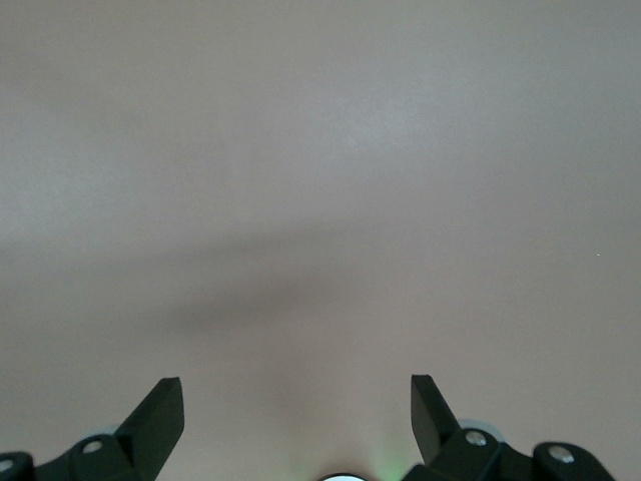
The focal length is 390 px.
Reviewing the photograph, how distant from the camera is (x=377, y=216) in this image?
2.053 ft

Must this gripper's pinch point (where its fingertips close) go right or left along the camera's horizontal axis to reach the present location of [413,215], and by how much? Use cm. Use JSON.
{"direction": "right", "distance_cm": 15.5}

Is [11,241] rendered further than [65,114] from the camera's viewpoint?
Yes

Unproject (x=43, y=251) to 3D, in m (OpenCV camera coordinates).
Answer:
(-0.478, 0.015, 0.656)

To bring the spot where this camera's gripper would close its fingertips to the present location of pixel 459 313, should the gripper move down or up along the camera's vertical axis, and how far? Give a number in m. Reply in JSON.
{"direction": "down", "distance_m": 0.060}

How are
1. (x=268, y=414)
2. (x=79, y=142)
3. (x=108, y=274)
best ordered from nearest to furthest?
(x=79, y=142), (x=108, y=274), (x=268, y=414)

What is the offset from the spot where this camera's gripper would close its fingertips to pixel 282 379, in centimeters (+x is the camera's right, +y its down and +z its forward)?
(-6.1, 18.5, 52.6)

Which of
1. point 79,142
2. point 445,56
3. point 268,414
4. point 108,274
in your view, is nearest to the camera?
point 445,56

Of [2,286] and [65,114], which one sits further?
[2,286]

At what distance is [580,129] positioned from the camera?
1.927 ft

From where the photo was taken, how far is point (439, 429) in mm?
115

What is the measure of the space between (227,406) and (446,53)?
69.3cm

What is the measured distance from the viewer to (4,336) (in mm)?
691

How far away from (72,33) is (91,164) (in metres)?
0.196

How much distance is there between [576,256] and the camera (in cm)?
62.6

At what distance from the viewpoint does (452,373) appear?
0.676 meters

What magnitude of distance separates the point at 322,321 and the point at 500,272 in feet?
1.009

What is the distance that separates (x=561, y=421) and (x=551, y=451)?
2.444 feet

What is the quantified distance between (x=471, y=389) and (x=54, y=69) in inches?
34.02

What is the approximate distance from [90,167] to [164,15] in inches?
10.42

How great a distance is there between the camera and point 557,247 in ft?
2.049

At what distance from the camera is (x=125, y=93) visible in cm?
60.0

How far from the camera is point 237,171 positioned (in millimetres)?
619

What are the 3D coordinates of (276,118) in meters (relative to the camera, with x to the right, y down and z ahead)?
(-0.072, -0.191, 0.600)

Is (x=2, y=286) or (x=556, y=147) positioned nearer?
(x=556, y=147)

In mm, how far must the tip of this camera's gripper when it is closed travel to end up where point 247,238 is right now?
494

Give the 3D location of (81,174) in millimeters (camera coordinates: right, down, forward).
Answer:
(-394, -110, 628)
